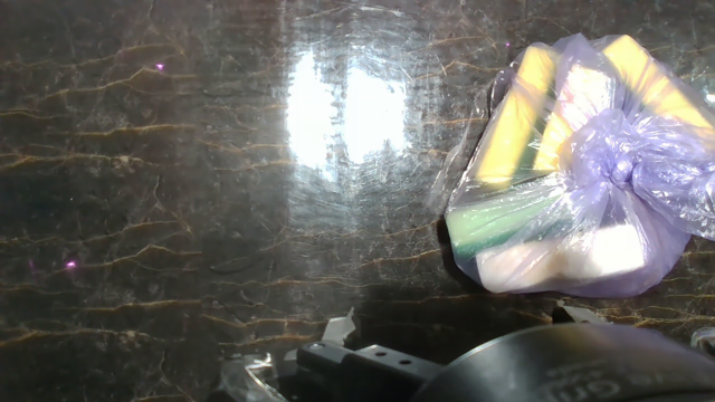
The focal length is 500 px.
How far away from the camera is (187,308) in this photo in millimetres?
430

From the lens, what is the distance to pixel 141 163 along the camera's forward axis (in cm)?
42.7

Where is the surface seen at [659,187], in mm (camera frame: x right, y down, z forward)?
(173, -10, 298)

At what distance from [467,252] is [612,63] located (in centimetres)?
16.2

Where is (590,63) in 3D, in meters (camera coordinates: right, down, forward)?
(0.145, -0.091, 0.328)

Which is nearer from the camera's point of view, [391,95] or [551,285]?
[551,285]

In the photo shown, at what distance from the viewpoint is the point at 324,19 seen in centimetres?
42.5

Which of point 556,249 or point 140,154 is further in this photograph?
point 140,154

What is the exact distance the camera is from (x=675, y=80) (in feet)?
1.135

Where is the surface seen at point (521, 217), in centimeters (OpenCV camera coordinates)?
(10.1, 0.8, 32.8)

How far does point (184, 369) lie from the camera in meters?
0.430

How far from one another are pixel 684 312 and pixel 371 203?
280 millimetres

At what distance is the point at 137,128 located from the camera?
1.399ft

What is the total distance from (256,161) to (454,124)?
6.68 inches

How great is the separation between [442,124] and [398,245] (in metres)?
0.109

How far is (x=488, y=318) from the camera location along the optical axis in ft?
1.405

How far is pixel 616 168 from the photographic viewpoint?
1.031ft

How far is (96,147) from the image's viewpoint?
16.79 inches

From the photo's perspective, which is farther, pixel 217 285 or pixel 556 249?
pixel 217 285

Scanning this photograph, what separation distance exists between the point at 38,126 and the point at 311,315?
27.8 centimetres

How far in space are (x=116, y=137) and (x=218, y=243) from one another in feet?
0.403
